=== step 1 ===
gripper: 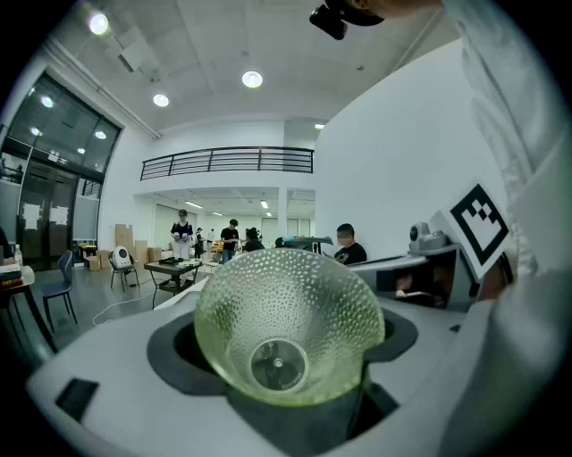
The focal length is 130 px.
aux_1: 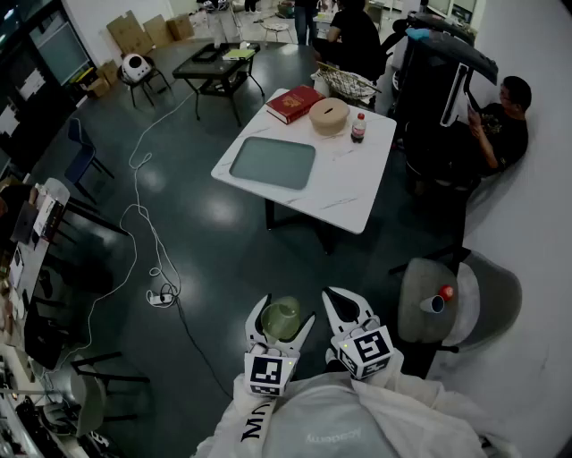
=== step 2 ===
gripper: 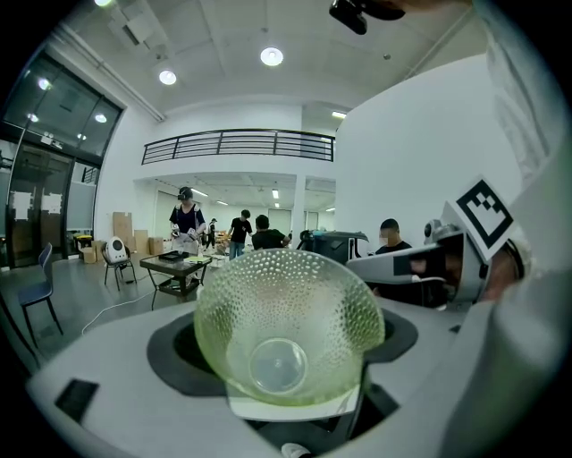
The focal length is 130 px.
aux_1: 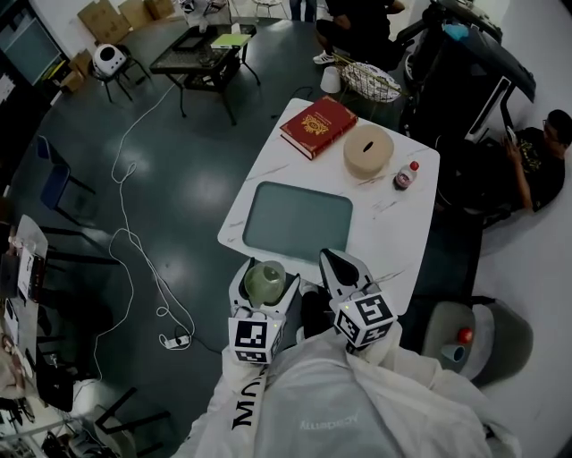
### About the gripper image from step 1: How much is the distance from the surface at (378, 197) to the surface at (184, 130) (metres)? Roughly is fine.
6.1

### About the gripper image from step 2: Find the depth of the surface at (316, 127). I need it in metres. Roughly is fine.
3.9

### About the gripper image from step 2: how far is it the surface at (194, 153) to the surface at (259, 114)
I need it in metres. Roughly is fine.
2.1

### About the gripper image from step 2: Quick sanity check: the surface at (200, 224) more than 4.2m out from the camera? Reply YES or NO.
NO.

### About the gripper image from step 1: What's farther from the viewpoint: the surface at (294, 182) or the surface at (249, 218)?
surface at (249, 218)

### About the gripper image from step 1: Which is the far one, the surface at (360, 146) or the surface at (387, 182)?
surface at (360, 146)

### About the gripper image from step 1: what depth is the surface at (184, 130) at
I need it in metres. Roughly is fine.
3.5

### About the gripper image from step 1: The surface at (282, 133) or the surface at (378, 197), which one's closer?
surface at (378, 197)

